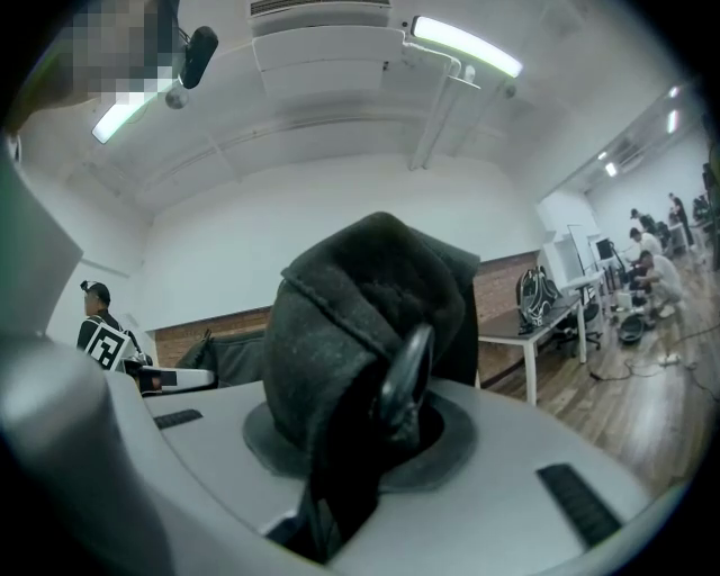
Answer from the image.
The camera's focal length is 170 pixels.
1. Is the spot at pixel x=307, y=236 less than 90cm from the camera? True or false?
False
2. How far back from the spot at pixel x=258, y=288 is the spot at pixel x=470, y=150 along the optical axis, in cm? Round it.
40
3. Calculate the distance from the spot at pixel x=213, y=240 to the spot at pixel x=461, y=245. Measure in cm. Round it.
263
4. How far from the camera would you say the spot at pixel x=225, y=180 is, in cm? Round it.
155
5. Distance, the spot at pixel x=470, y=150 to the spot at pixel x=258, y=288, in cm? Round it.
320
